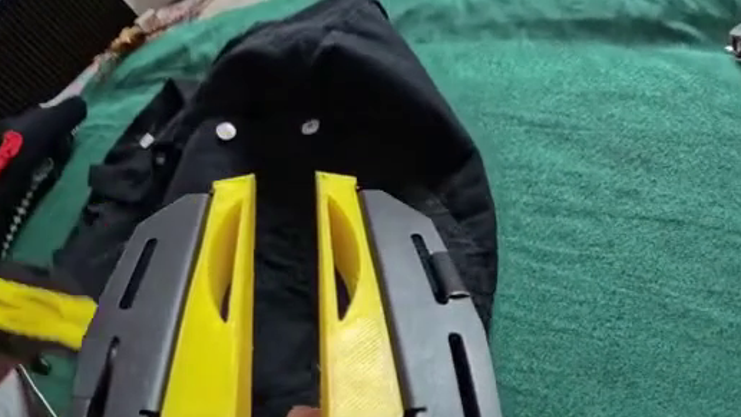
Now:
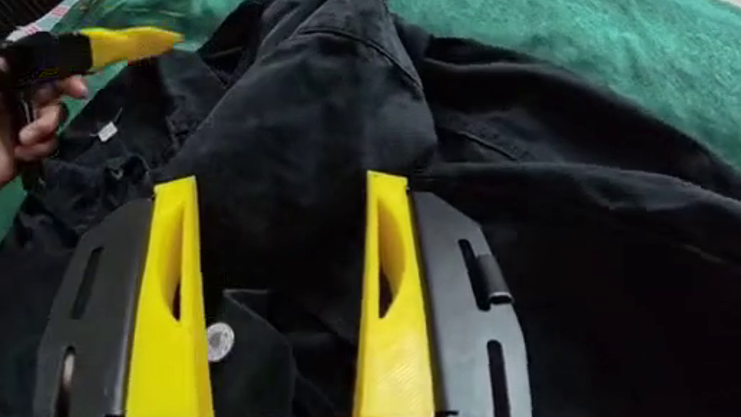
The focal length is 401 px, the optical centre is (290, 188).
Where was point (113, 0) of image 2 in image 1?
[124, 68]
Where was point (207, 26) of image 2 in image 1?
[204, 66]
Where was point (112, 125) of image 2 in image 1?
[151, 136]
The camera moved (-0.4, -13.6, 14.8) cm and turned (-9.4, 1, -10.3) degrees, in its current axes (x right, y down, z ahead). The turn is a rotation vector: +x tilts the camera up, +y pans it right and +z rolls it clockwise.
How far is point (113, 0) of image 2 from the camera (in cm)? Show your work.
Match in image 1: (124, 68)
Lens distortion: too large to triangulate
Depth ≈ 66.5 cm
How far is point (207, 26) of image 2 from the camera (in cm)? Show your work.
Match in image 1: (204, 66)
Lens distortion: too large to triangulate
Depth ≈ 45.2 cm
